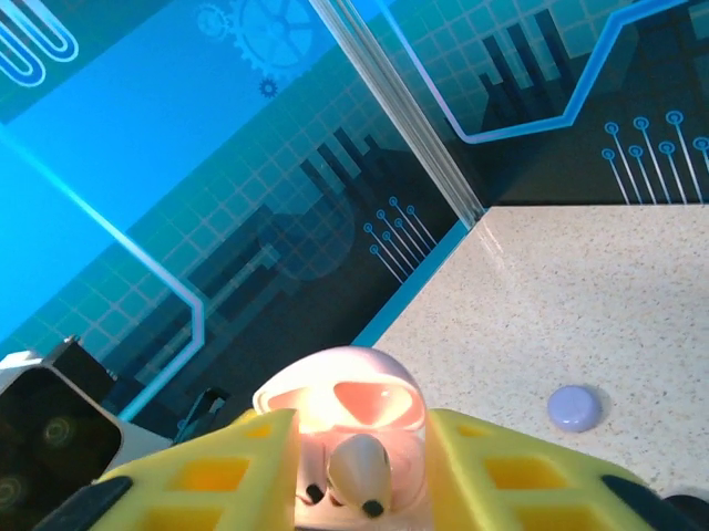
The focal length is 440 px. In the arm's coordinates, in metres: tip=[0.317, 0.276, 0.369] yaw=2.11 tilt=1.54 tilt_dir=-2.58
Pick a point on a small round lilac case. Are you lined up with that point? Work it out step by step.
Small round lilac case: at (575, 407)
Going straight down, the gripper lands at: (397, 464)
Error right in the image: about 0.029 m
Error up in the image: about 0.246 m
Image right, in the arm's axes = (cos(yaw), sin(yaw)) = (cos(2.11), sin(2.11)) = (-0.513, 0.858)
Image up, in the arm's axes = (-sin(yaw), cos(yaw)) = (-0.858, -0.513)
Move = error right * image right + error up * image up = 0.029 * (-0.513, 0.858) + 0.246 * (-0.858, -0.513) = (-0.226, -0.101) m
New position = tip + move = (0.317, 0.276) + (-0.226, -0.101) = (0.091, 0.175) m
Length of the move = sqrt((-0.226)^2 + (-0.101)^2) = 0.248 m
Lined up (within 0.02 m)? 0.248 >= 0.02, so no
